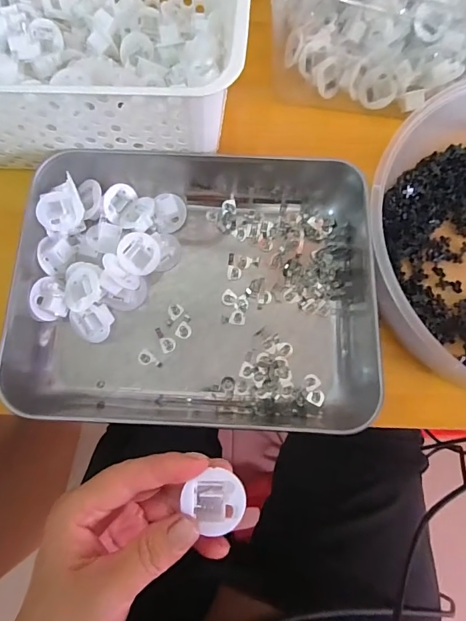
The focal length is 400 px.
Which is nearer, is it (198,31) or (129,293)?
(129,293)

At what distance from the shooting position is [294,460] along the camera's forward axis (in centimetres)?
46.0

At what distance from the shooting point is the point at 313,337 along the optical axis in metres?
0.319

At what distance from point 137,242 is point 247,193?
110 mm

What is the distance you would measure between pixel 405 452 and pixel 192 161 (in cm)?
36.5

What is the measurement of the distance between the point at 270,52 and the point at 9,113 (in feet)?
0.759

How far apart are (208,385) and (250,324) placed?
0.057m

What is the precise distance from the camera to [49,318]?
0.301 m

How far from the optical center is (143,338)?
0.310 metres

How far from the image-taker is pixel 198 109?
0.830 ft

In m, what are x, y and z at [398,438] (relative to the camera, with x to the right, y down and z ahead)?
(0.175, 0.136, 0.439)

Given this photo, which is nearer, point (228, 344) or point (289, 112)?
point (228, 344)

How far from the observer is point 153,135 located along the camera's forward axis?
0.280 m

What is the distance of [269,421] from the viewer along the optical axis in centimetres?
30.5

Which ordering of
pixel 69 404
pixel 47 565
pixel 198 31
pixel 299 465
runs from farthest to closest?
pixel 299 465 → pixel 198 31 → pixel 69 404 → pixel 47 565

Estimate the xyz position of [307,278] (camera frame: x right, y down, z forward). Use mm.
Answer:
(59, -26, 324)

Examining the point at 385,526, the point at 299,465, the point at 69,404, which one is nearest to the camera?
the point at 69,404

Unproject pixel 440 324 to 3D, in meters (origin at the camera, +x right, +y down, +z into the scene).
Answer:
(0.159, 0.011, 0.317)

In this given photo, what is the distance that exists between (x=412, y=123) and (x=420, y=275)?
4.54 inches

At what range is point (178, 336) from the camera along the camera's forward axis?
0.312m

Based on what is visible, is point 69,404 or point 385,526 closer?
point 69,404

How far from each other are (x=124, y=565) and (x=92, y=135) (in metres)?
0.268

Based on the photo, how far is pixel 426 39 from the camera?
0.343 m
